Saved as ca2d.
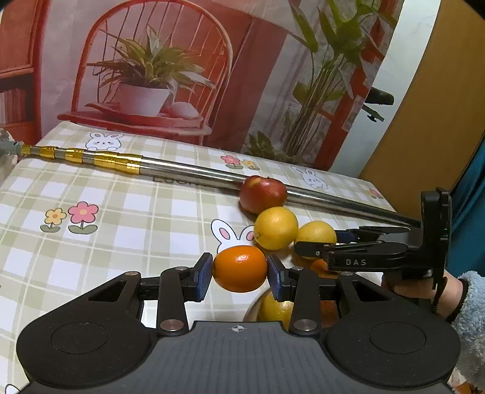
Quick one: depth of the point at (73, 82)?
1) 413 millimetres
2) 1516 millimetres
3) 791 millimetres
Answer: 1
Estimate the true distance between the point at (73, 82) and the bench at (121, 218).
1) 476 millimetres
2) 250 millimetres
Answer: 1
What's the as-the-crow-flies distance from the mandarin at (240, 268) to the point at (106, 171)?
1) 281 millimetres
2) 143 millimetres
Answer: 1
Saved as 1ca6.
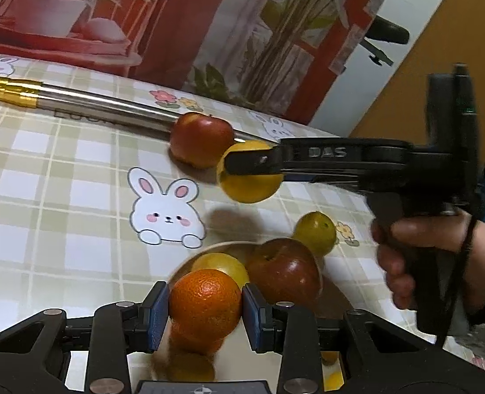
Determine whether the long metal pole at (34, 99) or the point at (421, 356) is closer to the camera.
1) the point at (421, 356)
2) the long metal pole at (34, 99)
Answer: 1
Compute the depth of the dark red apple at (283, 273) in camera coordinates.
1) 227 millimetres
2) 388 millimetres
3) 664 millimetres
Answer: 1
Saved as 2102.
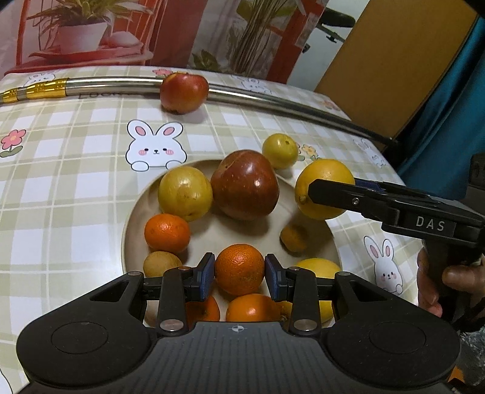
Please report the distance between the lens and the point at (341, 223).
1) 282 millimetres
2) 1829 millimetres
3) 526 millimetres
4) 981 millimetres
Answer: 1
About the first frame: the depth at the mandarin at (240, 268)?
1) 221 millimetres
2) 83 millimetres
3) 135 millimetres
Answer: 3
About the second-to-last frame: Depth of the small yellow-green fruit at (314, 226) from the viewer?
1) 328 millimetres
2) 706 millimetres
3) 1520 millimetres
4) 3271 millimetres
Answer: 1
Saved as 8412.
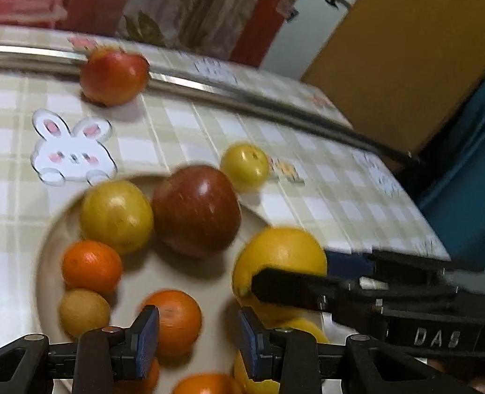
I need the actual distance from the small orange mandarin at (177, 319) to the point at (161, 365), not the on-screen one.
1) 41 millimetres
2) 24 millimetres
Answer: 1
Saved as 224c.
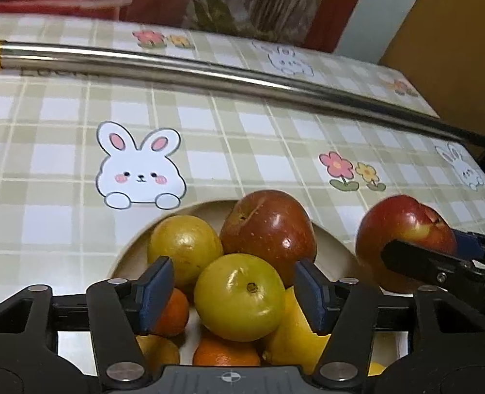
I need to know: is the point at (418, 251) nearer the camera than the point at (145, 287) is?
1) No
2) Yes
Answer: 1
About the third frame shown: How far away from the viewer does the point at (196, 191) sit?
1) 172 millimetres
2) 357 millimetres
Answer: 1
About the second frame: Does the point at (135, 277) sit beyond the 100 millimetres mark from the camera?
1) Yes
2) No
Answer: 1
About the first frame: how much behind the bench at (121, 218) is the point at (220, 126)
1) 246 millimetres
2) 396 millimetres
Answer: 2
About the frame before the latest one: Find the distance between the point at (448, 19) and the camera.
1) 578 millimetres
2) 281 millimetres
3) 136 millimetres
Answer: 1
